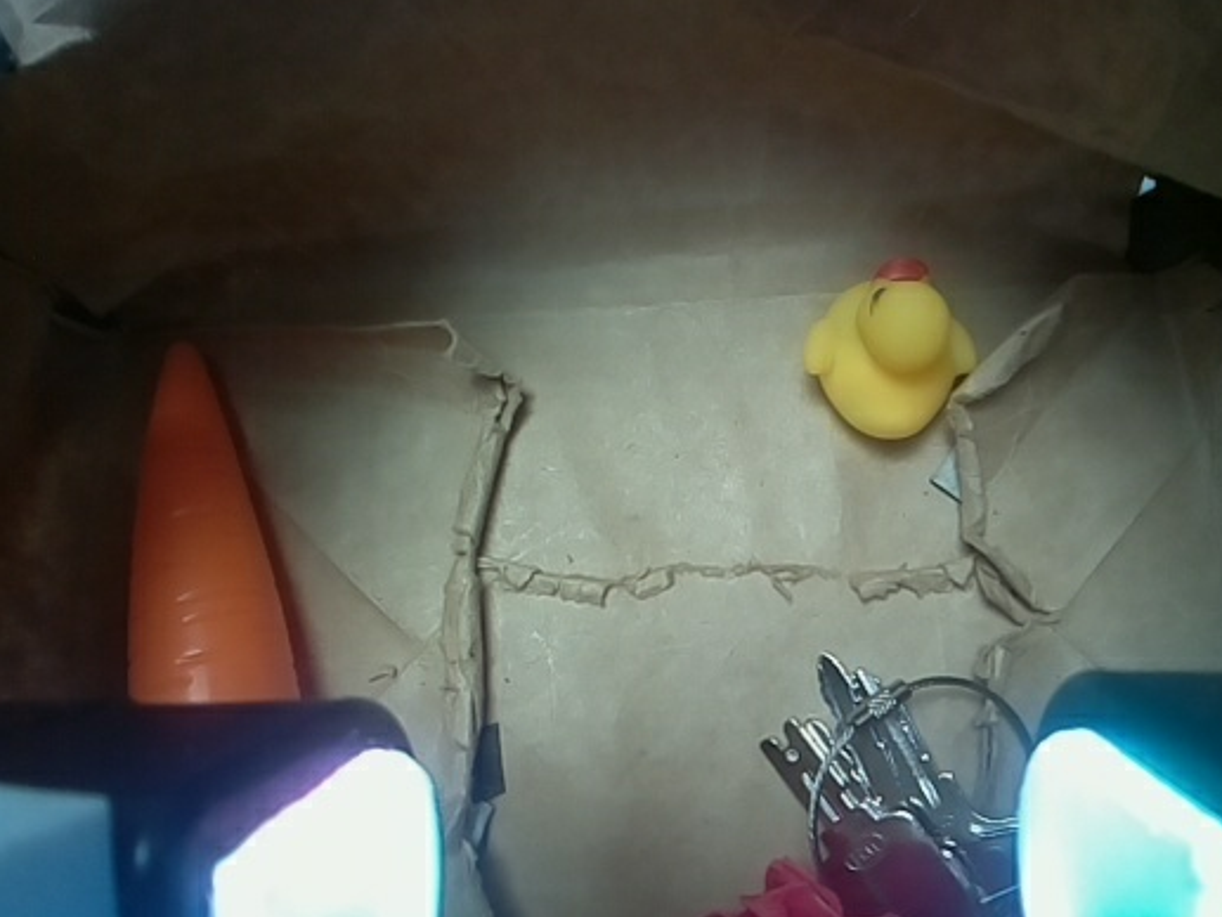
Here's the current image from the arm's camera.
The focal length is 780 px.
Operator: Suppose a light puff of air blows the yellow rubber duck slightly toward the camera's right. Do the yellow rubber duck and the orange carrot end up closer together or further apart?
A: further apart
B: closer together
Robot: A
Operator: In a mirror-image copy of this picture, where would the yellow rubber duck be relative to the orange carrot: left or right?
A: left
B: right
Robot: A
